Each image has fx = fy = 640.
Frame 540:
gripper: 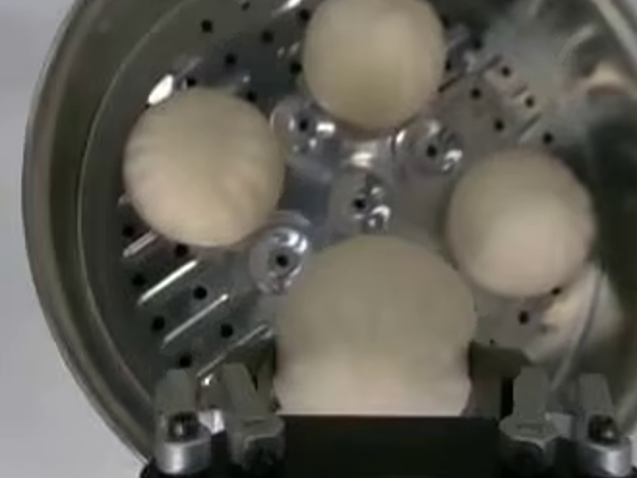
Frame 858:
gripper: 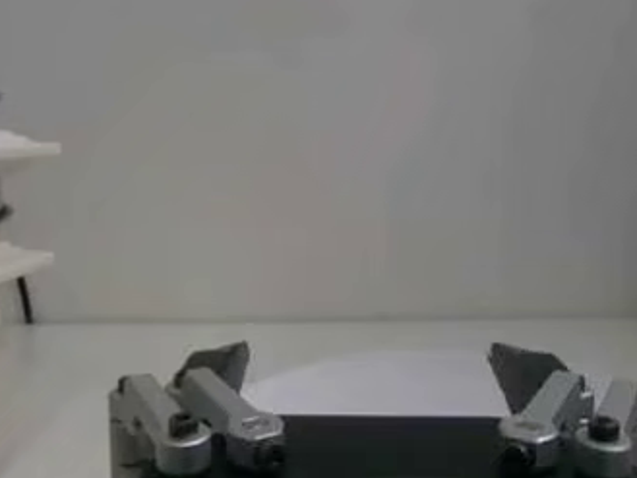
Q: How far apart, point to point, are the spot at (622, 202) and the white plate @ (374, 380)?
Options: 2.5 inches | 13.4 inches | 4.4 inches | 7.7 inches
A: 13.4 inches
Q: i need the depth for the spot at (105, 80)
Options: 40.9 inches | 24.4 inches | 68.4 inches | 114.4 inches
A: 24.4 inches
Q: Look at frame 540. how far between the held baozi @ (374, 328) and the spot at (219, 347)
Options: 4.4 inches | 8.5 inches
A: 4.4 inches
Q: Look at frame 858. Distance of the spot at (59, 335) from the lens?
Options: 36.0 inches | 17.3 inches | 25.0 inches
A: 25.0 inches
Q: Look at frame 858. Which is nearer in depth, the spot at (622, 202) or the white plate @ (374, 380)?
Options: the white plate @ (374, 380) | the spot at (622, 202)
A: the white plate @ (374, 380)
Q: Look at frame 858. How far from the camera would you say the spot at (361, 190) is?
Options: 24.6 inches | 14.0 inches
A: 24.6 inches
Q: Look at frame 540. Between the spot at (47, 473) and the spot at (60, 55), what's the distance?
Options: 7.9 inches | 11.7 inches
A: 11.7 inches
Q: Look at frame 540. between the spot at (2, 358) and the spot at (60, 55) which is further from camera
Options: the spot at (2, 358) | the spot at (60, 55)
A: the spot at (2, 358)
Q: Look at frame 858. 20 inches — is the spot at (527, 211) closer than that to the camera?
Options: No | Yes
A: No
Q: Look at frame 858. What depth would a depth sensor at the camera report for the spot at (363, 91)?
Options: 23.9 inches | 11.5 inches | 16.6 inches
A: 23.9 inches
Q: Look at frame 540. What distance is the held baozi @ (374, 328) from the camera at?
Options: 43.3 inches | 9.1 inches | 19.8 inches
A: 9.1 inches
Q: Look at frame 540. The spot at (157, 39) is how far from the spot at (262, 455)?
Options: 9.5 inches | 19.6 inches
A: 9.5 inches
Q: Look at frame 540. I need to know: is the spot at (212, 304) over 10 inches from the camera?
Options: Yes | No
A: Yes
